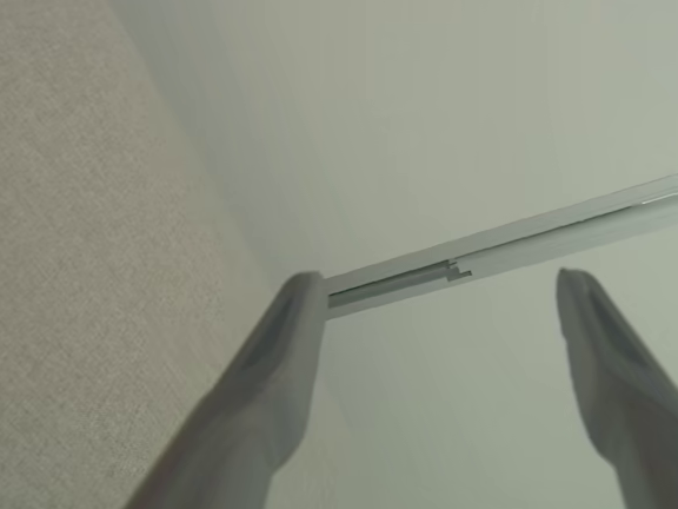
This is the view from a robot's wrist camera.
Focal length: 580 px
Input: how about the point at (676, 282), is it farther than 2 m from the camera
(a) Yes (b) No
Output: (b) No
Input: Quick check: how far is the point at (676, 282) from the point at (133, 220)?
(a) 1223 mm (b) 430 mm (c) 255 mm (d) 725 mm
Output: (d) 725 mm
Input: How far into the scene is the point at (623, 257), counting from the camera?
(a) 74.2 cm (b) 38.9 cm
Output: (a) 74.2 cm
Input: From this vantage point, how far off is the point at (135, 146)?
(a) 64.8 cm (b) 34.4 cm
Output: (b) 34.4 cm
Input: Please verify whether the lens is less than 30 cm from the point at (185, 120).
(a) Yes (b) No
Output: (b) No
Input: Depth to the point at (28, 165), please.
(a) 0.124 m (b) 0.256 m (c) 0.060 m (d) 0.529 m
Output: (b) 0.256 m
